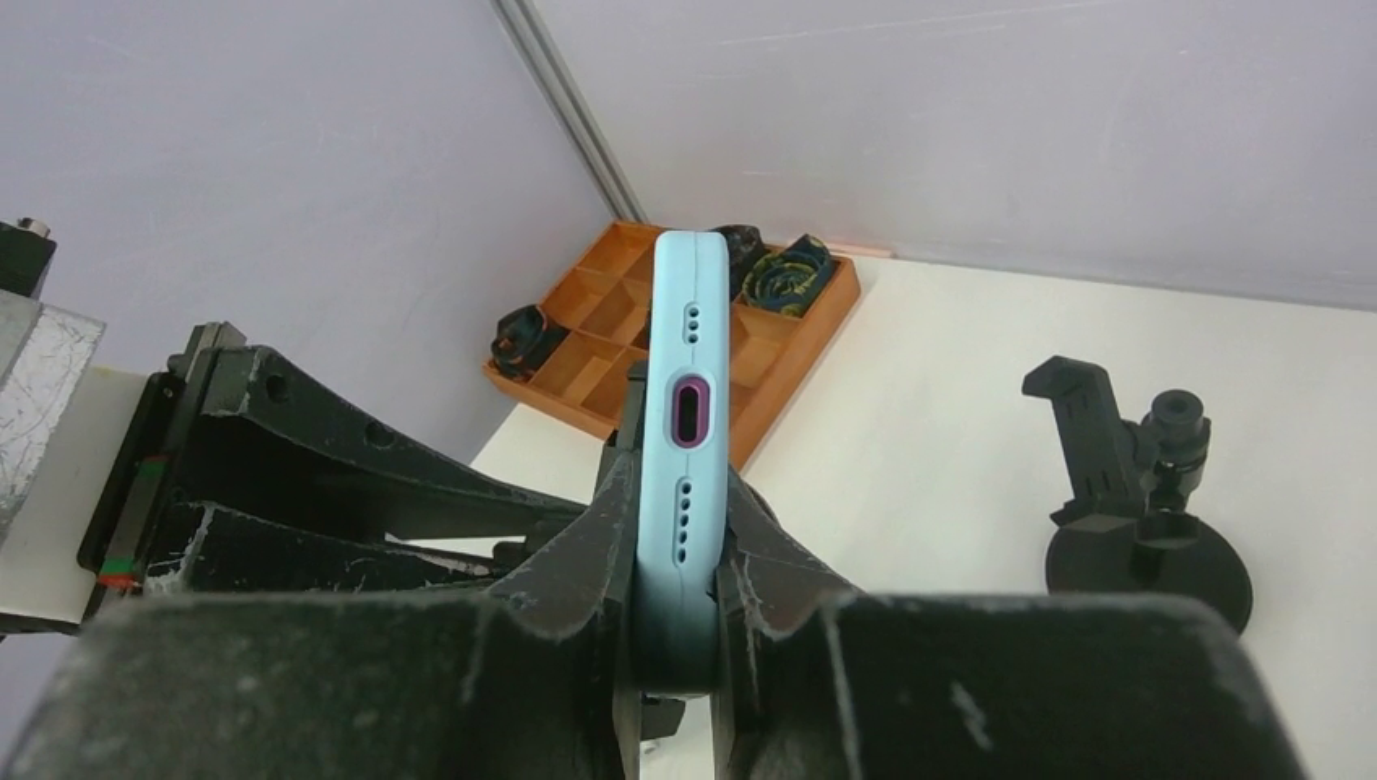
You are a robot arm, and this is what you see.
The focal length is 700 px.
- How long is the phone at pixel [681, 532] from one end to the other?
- 69mm
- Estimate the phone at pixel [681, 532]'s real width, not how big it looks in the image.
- 13mm
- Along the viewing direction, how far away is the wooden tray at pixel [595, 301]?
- 842mm
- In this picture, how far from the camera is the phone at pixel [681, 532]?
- 98mm
